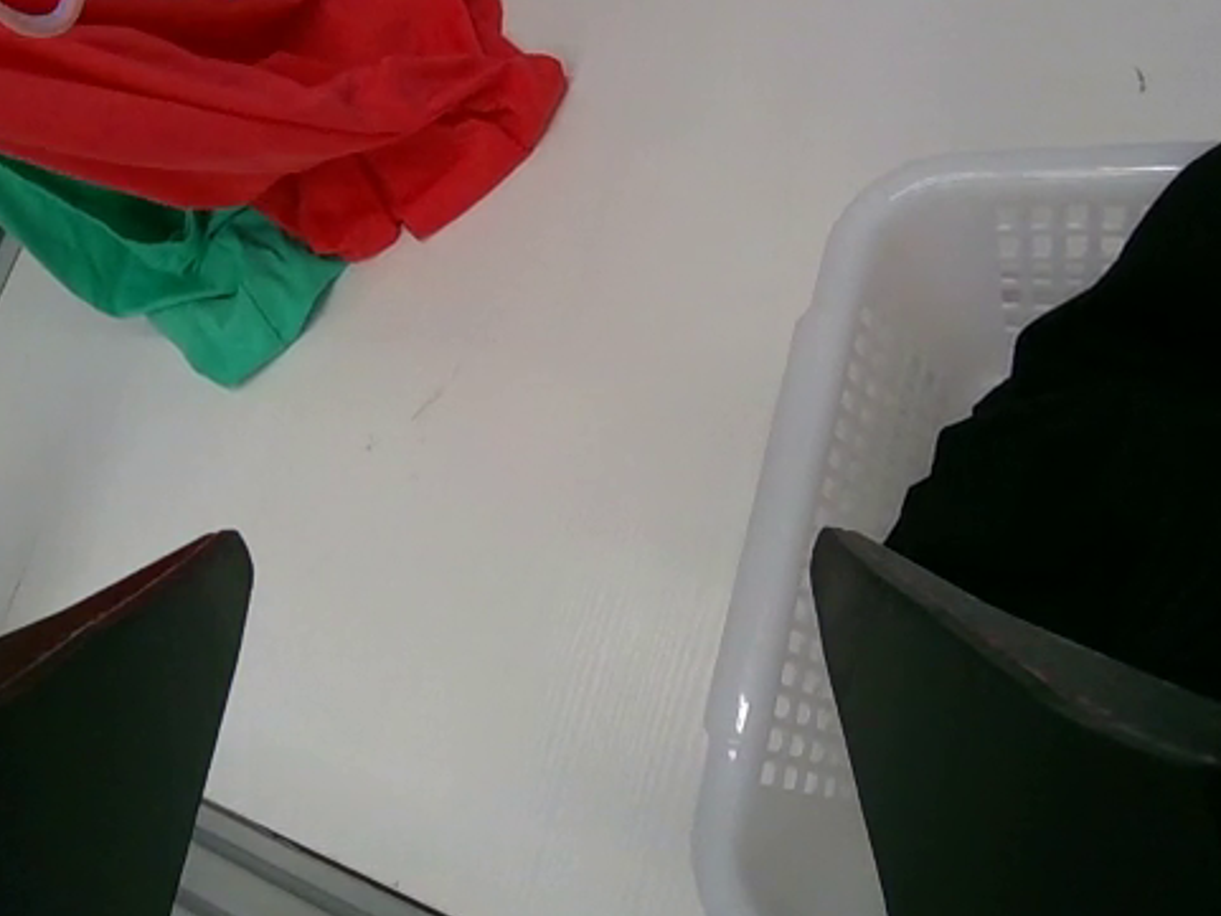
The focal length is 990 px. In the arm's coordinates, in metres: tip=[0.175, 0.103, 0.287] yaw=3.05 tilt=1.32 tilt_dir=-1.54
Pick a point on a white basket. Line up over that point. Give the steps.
White basket: at (953, 252)
Spot straight below the gripper: (872, 741)
Gap right in the picture ≈ 0.063 m
Gap up in the picture ≈ 0.153 m
Picture right, in the arm's axes = (cos(yaw), sin(yaw)) = (cos(3.05), sin(3.05)) = (-0.996, 0.091)
Picture up, in the arm's axes = (-sin(yaw), cos(yaw)) = (-0.091, -0.996)
Move = gap right × picture right + gap up × picture up = 0.063 × (-0.996, 0.091) + 0.153 × (-0.091, -0.996) = (-0.077, -0.147) m
Target = tip + move = (0.175, 0.103) + (-0.077, -0.147) = (0.098, -0.044) m
Distance to move = √((-0.077)² + (-0.147)²) = 0.166 m
Lined up before moving (within 0.02 m)? 0.166 ≥ 0.02, so no
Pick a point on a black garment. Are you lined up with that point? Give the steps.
Black garment: at (1138, 498)
Spot straight below the gripper: (872, 741)
Gap right in the picture ≈ 0.098 m
Gap up in the picture ≈ 0.049 m
Picture right, in the arm's axes = (cos(yaw), sin(yaw)) = (cos(3.05), sin(3.05)) = (-0.996, 0.091)
Picture up, in the arm's axes = (-sin(yaw), cos(yaw)) = (-0.091, -0.996)
Move = gap right × picture right + gap up × picture up = 0.098 × (-0.996, 0.091) + 0.049 × (-0.091, -0.996) = (-0.102, -0.040) m
Target = tip + move = (0.175, 0.103) + (-0.102, -0.040) = (0.073, 0.063) m
Distance to move = √((-0.102)² + (-0.040)²) = 0.110 m
Lined up (within 0.02 m)? 0.110 ≥ 0.02, so no
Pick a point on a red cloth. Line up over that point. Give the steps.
Red cloth: at (349, 95)
Spot straight below the gripper: (872, 741)
Gap right in the picture ≈ -0.211 m
Gap up in the picture ≈ 0.337 m
Picture right, in the arm's axes = (cos(yaw), sin(yaw)) = (cos(3.05), sin(3.05)) = (-0.996, 0.091)
Picture up, in the arm's axes = (-sin(yaw), cos(yaw)) = (-0.091, -0.996)
Move = gap right × picture right + gap up × picture up = -0.211 × (-0.996, 0.091) + 0.337 × (-0.091, -0.996) = (0.179, -0.355) m
Target = tip + move = (0.175, 0.103) + (0.179, -0.355) = (0.354, -0.252) m
Distance to move = √(0.179² + (-0.355)²) = 0.398 m
Lined up before moving (within 0.02 m)? 0.398 ≥ 0.02, so no
